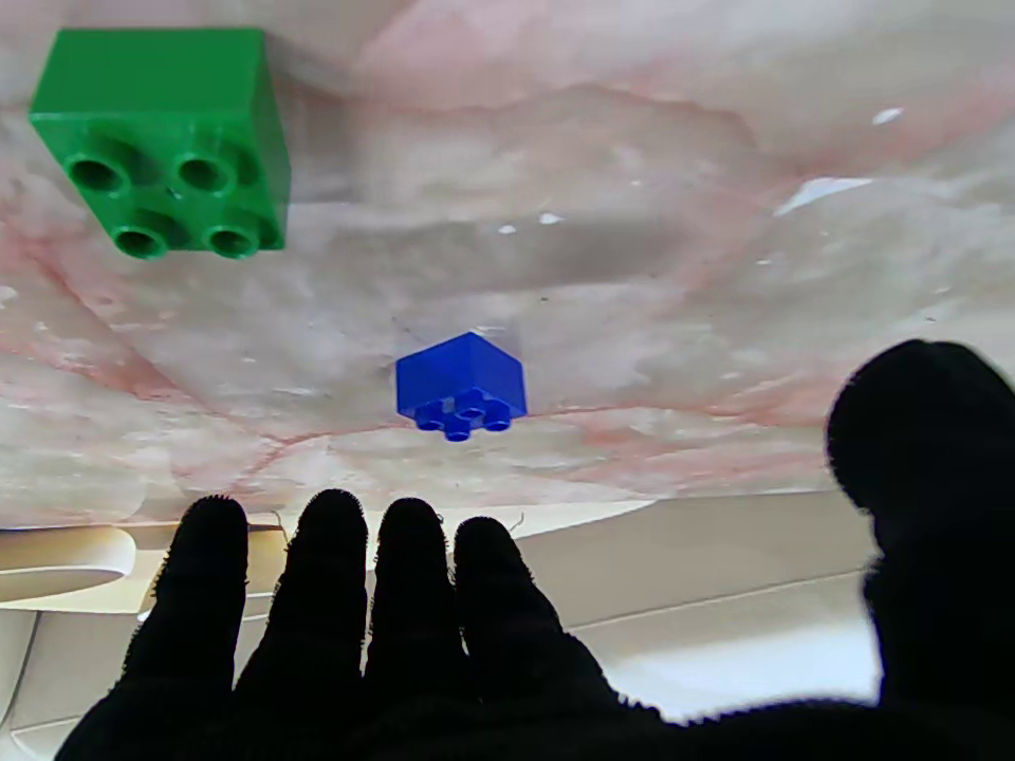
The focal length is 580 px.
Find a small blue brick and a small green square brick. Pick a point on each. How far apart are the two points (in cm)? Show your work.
Small blue brick: at (458, 382), depth ≈ 18.1 cm
Small green square brick: at (152, 112), depth ≈ 8.2 cm
Difference across the image ≈ 6.3 cm
Depth difference = 18.1 − 8.2 = 9.9 cm
Total distance = √(difference across the image² + depth difference²) = √(6.3² + 9.9²) = 11.7 cm
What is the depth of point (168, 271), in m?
0.149
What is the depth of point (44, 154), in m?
0.113
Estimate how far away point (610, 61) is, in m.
0.098
